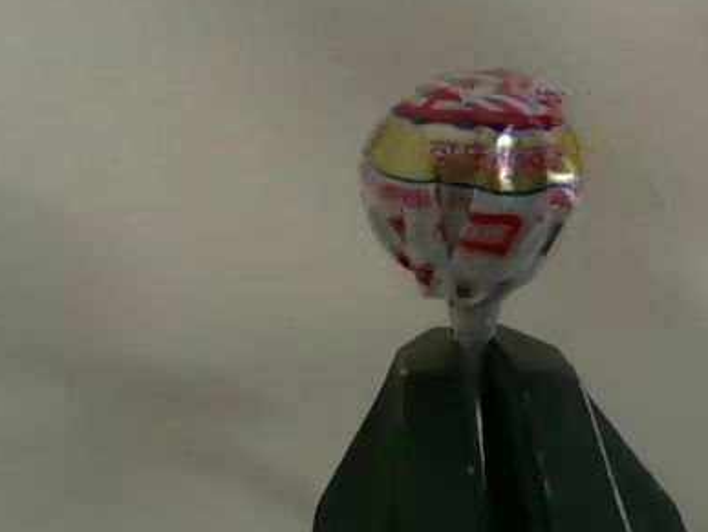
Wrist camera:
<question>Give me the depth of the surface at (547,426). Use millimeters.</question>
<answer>70</answer>
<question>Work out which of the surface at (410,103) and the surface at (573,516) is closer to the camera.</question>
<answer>surface at (573,516)</answer>
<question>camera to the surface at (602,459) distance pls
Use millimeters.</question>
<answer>66</answer>
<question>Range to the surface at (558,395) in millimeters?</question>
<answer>75</answer>
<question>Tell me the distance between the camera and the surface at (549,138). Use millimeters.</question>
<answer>82</answer>
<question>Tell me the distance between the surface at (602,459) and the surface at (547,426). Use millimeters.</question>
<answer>6</answer>
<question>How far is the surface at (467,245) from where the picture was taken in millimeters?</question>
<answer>80</answer>
